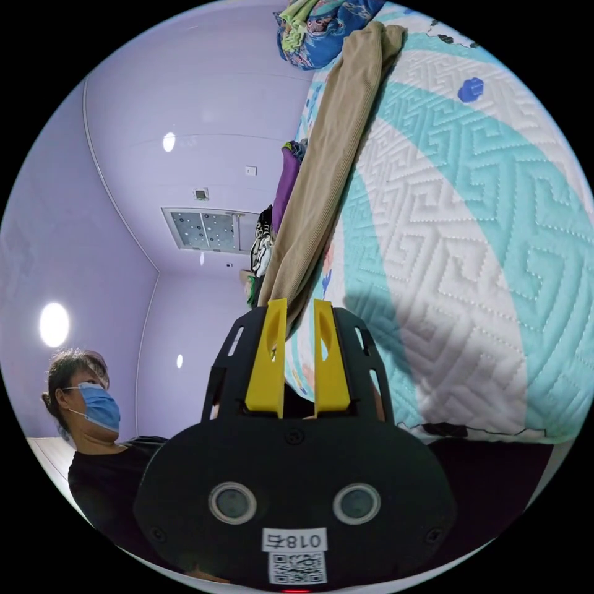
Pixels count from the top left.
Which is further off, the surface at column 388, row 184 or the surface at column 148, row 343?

the surface at column 148, row 343

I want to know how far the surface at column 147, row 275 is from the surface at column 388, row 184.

about 3.84 m

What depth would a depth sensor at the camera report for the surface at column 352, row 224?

about 0.19 m

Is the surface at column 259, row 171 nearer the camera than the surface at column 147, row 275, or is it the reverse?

the surface at column 259, row 171

